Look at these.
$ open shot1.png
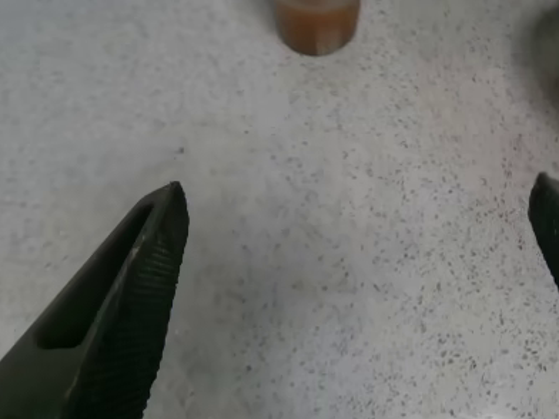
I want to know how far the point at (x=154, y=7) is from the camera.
About 43.0 centimeters from the camera.
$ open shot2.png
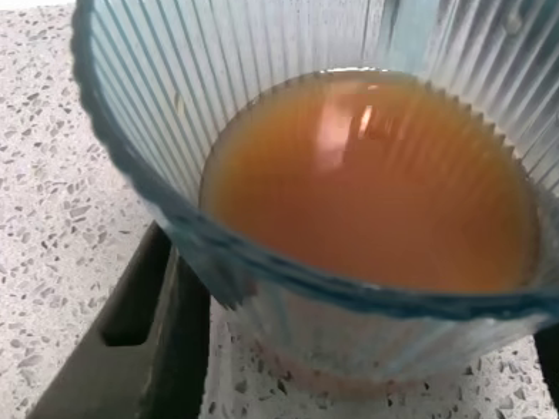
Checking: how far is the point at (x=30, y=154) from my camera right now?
I'd say 18.1 centimeters.
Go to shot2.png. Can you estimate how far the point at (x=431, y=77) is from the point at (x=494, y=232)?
Straight line: 4.7 centimeters.
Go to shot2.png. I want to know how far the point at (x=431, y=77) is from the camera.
Close to 12.2 centimeters.
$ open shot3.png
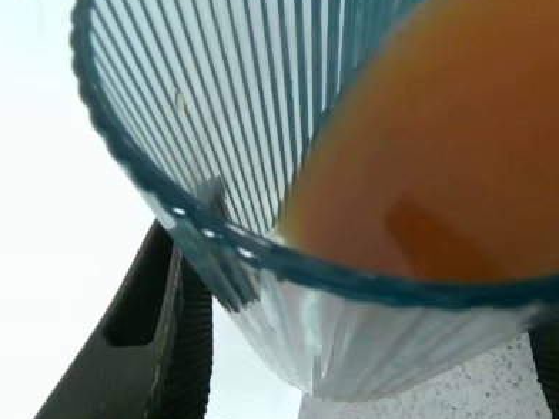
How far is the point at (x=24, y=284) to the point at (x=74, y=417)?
roughly 34.3 centimeters
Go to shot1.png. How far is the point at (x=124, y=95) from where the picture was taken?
Somewhere near 40.3 centimeters.
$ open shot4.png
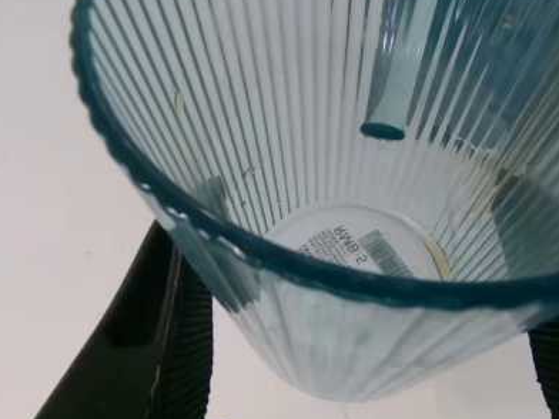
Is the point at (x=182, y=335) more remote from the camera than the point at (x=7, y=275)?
no
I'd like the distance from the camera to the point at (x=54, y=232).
50.3 centimeters from the camera.
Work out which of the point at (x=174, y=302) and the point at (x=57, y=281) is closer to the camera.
That's the point at (x=174, y=302).
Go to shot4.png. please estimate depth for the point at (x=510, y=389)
About 45.5 centimeters.
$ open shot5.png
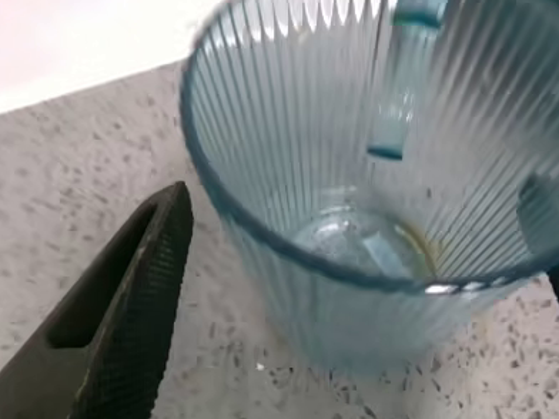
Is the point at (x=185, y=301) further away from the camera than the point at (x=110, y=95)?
no
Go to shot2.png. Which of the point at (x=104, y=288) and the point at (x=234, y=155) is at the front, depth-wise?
The point at (x=234, y=155), by the look of it.
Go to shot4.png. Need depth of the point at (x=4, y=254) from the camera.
About 50.4 centimeters from the camera.
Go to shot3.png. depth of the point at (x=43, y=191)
It's 35.3 centimeters away.
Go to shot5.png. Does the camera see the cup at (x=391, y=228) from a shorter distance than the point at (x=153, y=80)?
yes
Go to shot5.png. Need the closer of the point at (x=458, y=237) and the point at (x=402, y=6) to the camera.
It looks like the point at (x=402, y=6) is nearer.
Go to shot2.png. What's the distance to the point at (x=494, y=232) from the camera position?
10.2 centimeters, roughly.
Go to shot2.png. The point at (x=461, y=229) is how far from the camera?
Approximately 10.3 centimeters.
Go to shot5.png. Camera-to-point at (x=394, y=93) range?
The depth is 13.5 centimeters.
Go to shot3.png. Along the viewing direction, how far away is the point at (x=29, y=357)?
Roughly 38.5 centimeters from the viewpoint.
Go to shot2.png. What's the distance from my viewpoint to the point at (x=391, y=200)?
Maybe 10.8 centimeters.
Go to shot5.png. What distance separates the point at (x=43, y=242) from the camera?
Somewhere near 19.4 centimeters.
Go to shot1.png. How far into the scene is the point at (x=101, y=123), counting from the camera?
I'd estimate 39.6 centimeters.
